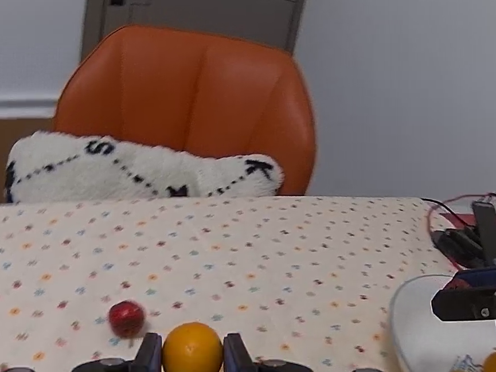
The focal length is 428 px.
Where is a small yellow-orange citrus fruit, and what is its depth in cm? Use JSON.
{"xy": [192, 357], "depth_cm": 14.5}
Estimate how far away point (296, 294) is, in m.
0.37
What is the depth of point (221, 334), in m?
0.31
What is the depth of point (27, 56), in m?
1.38
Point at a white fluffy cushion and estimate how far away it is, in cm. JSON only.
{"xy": [142, 172], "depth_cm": 70.6}
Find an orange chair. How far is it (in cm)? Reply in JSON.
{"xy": [193, 117], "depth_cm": 80.1}
